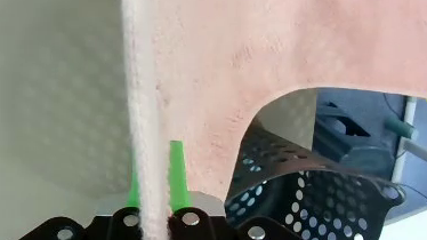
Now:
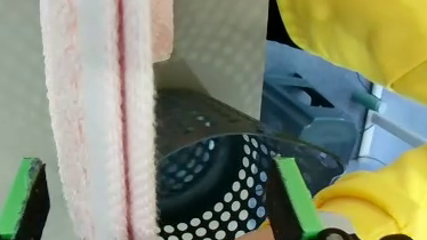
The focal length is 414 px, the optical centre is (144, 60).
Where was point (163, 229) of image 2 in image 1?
out of view
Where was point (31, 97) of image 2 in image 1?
[90, 133]
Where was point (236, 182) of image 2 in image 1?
[290, 215]
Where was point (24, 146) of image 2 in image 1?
[81, 182]
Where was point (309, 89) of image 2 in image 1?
[345, 118]
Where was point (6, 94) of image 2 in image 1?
[64, 130]
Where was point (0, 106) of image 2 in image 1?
[58, 142]
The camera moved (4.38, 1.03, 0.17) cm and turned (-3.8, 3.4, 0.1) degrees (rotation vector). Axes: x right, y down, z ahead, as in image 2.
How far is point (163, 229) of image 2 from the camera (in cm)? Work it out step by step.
Same point in image 1: out of view, so can't triangulate
Estimated depth ≈ 56.2 cm
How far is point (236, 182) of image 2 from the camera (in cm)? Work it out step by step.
Same point in image 1: (290, 215)
Lens distortion: too large to triangulate
Estimated depth ≈ 56.3 cm
